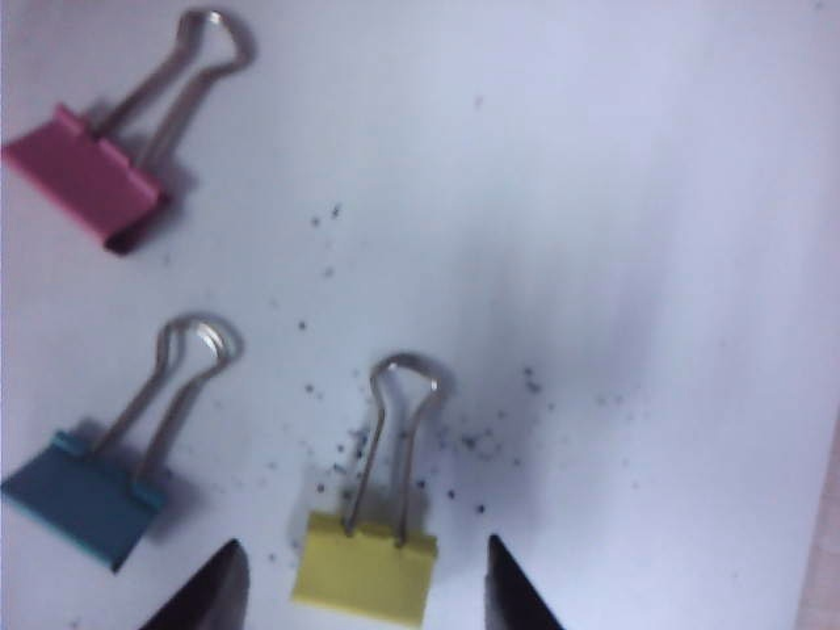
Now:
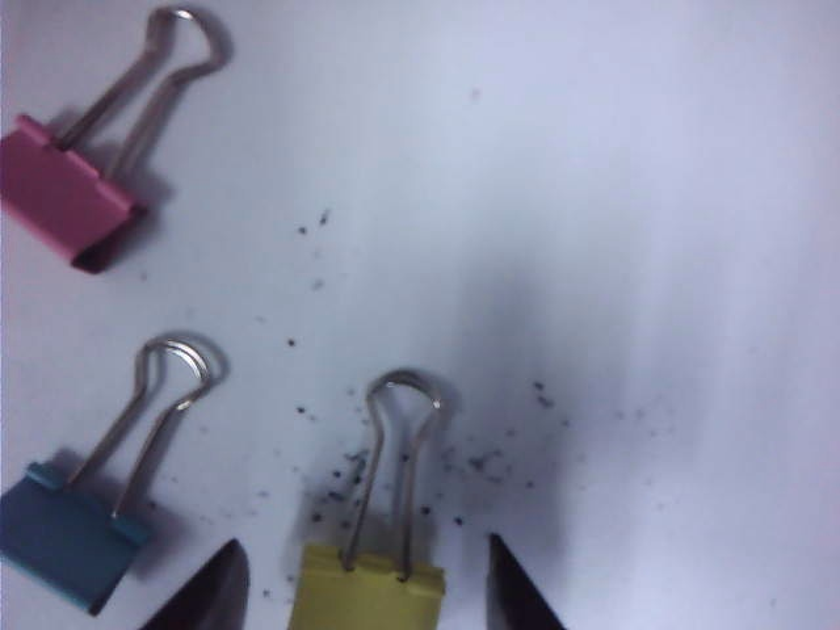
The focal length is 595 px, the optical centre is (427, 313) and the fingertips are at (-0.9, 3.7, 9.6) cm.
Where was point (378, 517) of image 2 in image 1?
[377, 489]
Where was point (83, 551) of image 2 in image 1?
[105, 513]
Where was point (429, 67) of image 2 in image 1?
[435, 72]
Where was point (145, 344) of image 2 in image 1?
[166, 323]
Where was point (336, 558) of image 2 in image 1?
[338, 525]
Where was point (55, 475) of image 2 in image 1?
[79, 443]
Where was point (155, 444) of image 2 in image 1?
[173, 417]
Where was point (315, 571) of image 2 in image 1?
[318, 538]
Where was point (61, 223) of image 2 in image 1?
[93, 208]
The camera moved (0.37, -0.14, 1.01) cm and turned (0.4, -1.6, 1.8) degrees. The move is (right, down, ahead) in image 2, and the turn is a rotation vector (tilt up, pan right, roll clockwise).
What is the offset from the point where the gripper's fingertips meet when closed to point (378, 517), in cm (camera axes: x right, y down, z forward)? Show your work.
Match in image 1: (377, 489)
Lens distortion: small
Without the rotation = (377, 489) rotated by (-0.4, 1.6, -1.8) degrees = (399, 494)
Disparity in y = 494 − 517 = -23 px
Pixels from centre = 494 − 313 = 181 px
Depth = (focal length × move down − pixels from centre × move ahead) / disparity = (595 × (-0.14) − 181 × 1.01) / (-23) = (-83.3 − 182.81) / (-23) = -266.11 / (-23) = 11.6 cm
Right of the camera = (x − centre x) × depth / focal length = (378 − 427) × 11.6 / 595 = -1.0 cm
Down from the camera = (y − centre y) × depth / focal length = (517 − 313) × 11.6 / 595 = 4.0 cm
From the fingertips = (right, down, depth) − fingertips = (-1.0, 4.0, 11.6) − (-0.9, 3.7, 9.6) = (-0.1, 0.3, 2.0) cm
Between the fingers? no
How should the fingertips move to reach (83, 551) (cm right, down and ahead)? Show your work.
Match in image 1: (105, 513)
Lens distortion: small
Without the rotation = (105, 513) rotated by (-0.4, 1.6, -1.8) degrees = (132, 524)
Disparity in x = 132 − 83 = 49 px
Pixels from centre = 132 − 427 = -295 px
Depth = (focal length × move right − pixels from centre × move ahead) / disparity = (595 × 0.37 − (-295) × 1.01) / 49 = (220.15 − (-297.95)) / 49 = 518.1 / 49 = 10.6 cm
Right of the camera = (x − centre x) × depth / focal length = (83 − 427) × 10.6 / 595 = -6.1 cm
Down from the camera = (y − centre y) × depth / focal length = (551 − 313) × 10.6 / 595 = 4.2 cm
From the fingertips = (right, down, depth) − fingertips = (-6.1, 4.2, 10.6) − (-0.9, 3.7, 9.6) = (-5.2, 0.5, 1.0) cm
Between the fingers? no
